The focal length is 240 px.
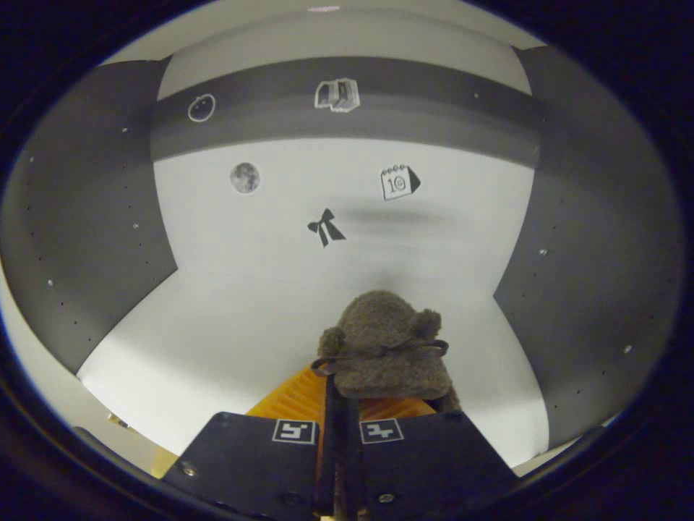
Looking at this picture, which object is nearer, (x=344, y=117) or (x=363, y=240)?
(x=344, y=117)

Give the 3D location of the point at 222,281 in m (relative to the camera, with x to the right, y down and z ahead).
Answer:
(-0.180, 0.034, 0.297)

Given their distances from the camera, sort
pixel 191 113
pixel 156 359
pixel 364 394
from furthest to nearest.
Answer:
pixel 191 113
pixel 156 359
pixel 364 394

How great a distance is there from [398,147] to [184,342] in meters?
0.328

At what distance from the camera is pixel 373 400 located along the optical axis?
90mm

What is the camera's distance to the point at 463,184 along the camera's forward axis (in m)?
0.221

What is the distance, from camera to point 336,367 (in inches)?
4.30

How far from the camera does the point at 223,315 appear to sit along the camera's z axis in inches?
9.33

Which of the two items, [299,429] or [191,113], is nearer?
[299,429]

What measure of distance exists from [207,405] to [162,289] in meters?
0.228

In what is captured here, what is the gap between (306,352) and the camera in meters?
0.204

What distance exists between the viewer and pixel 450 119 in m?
0.185

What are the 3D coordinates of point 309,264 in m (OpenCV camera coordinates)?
(-0.047, 0.006, 0.290)

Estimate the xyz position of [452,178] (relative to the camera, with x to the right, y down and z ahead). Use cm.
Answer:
(11.6, -10.2, 21.9)

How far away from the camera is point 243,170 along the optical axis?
0.231 meters

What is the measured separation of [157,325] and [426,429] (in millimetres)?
296

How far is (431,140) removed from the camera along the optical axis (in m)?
0.201

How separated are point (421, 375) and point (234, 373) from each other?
0.539 feet

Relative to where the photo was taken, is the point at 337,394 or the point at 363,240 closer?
the point at 337,394

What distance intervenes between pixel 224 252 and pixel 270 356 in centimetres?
18.1

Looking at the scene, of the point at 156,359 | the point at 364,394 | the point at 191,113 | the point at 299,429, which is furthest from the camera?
the point at 191,113

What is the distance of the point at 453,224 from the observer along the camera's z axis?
24.6 cm

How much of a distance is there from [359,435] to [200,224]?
1.052 feet
